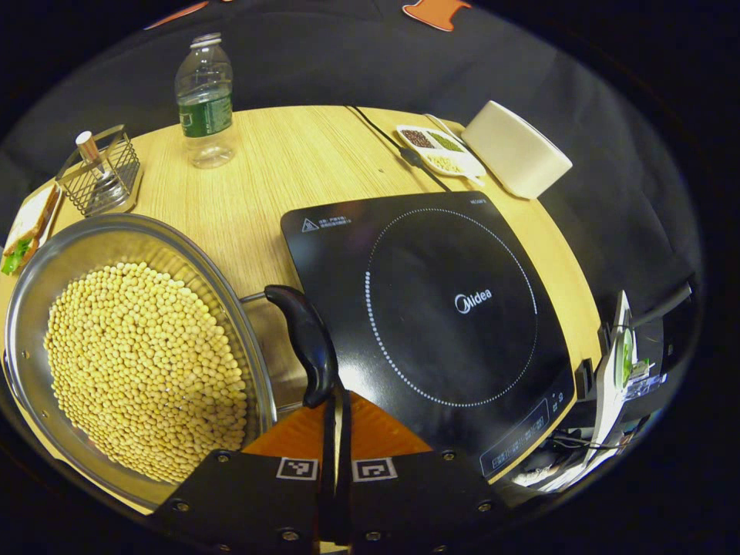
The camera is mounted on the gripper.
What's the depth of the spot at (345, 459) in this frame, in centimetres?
6.7 cm
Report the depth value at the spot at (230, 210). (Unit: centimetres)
20.4 cm
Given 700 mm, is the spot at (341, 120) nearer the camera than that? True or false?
true
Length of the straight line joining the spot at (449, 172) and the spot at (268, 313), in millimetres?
326 mm
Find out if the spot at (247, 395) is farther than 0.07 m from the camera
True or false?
true
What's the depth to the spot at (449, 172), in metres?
0.325 m
